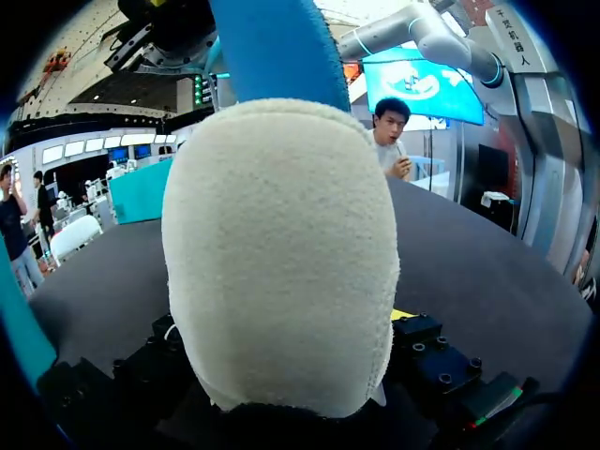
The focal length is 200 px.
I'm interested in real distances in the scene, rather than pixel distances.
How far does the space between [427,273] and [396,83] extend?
1718mm

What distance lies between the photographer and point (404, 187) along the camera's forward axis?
0.534 m

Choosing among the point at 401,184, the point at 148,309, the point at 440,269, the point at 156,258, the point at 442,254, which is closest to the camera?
the point at 148,309

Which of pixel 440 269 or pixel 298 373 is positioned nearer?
pixel 298 373

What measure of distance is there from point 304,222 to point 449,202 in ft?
1.688

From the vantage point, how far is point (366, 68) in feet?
4.034

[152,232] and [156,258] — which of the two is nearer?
[156,258]

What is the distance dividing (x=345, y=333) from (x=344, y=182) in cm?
3.4

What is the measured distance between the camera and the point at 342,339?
0.133 feet

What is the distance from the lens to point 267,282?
0.039 m

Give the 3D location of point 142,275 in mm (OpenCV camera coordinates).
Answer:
(-200, 58, 191)

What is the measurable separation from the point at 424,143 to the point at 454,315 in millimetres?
3850

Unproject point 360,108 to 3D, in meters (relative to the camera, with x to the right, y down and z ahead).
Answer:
(1.836, -3.587, 4.880)

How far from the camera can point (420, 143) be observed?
115.53 inches

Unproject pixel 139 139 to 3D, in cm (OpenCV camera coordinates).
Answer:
(-507.0, -287.7, 429.7)

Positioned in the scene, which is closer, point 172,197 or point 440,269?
point 172,197

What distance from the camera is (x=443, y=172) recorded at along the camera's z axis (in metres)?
2.012

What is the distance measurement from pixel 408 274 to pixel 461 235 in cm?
15.8

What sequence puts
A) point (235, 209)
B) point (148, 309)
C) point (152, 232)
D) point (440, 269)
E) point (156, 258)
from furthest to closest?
point (152, 232)
point (156, 258)
point (440, 269)
point (148, 309)
point (235, 209)

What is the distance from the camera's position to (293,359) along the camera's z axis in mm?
39

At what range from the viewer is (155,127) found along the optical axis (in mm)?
4707

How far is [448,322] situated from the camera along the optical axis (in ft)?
0.350

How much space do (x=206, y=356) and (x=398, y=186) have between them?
0.633 meters
